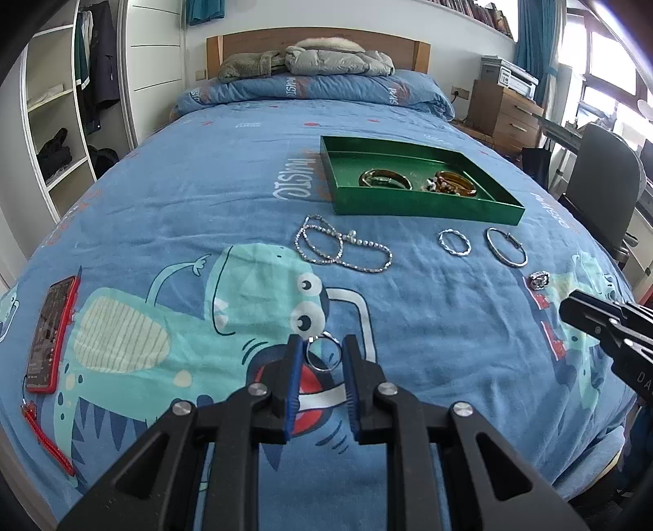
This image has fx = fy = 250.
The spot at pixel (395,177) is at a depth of 34 centimeters.
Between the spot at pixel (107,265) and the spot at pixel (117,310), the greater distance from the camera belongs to the spot at pixel (107,265).
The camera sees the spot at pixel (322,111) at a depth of 78 centimeters.
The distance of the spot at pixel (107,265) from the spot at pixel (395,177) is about 41 centimeters.
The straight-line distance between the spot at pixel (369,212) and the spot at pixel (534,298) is 22 centimeters.
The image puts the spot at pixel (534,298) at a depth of 21 centimeters.
